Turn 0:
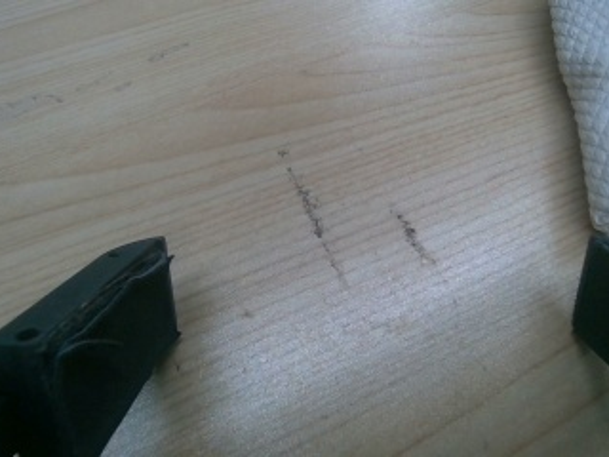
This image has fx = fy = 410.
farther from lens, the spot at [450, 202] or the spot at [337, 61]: the spot at [337, 61]
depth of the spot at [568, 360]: 9.0cm
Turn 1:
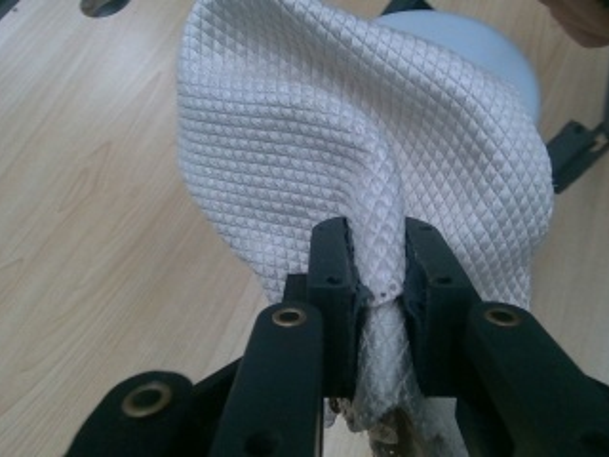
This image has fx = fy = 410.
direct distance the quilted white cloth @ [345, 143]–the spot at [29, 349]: 24.9cm
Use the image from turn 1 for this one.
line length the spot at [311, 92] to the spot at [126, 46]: 30.7cm
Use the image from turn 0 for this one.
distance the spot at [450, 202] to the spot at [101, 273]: 8.5cm
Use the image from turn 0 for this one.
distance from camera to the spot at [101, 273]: 7.3cm
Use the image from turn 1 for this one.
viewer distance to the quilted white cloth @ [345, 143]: 10.9cm
